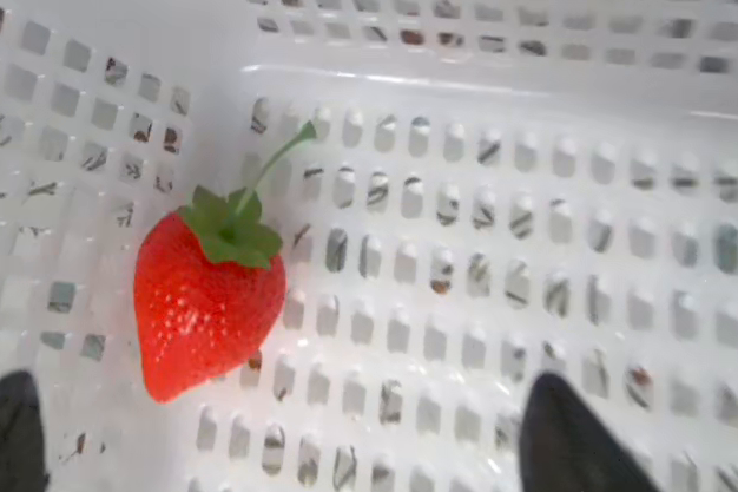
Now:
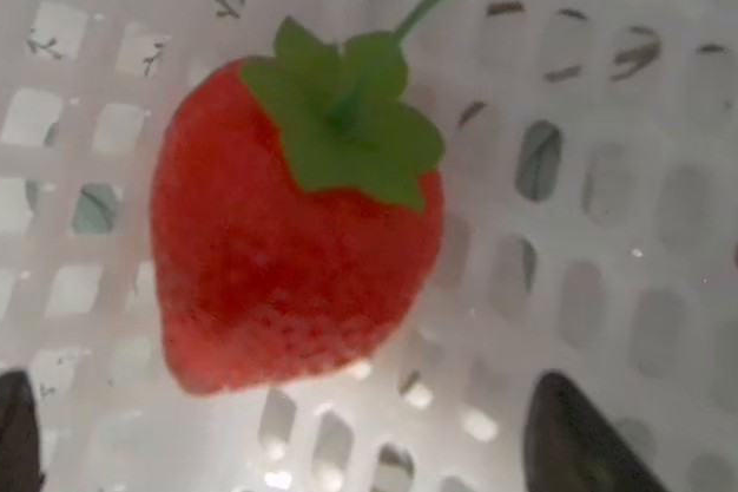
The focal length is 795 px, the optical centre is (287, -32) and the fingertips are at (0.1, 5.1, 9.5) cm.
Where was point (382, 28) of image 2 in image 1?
[248, 185]
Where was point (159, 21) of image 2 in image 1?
[130, 195]
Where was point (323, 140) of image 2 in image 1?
[221, 242]
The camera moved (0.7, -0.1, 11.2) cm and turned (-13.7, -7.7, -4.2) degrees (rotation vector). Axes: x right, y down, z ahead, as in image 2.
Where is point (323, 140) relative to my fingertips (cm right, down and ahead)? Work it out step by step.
Match in image 1: (221, 242)
Lens distortion: small, but non-square pixels can throw off triangulation
Depth by eye: about 11.9 cm
Right of the camera: about 0.5 cm
Down from the camera: about 2.4 cm
Offset = (right, down, depth) - fingertips = (0.5, 2.4, 11.9) - (0.1, 5.1, 9.5) = (0.4, -2.7, 2.4) cm
If I closed now, would that point be between the fingertips? no
